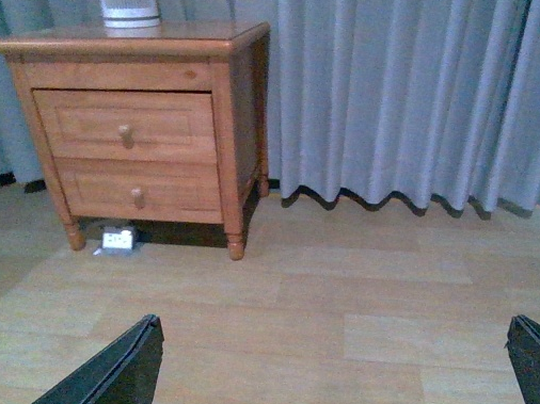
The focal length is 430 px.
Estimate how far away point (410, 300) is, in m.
0.947
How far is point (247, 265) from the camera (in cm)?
104.8
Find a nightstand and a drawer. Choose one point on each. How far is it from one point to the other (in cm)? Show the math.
Nightstand: at (144, 116), depth ~ 85.0 cm
Drawer: at (121, 125), depth ~ 86.5 cm
Offset across the image ~ 5.5 cm
Depth offset = 86.5 - 85.0 = 1.5 cm
Straight-line distance = sqrt(offset across the image**2 + depth offset**2) = sqrt(5.5**2 + 1.5**2) = 5.7 cm
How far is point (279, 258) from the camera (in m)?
1.072
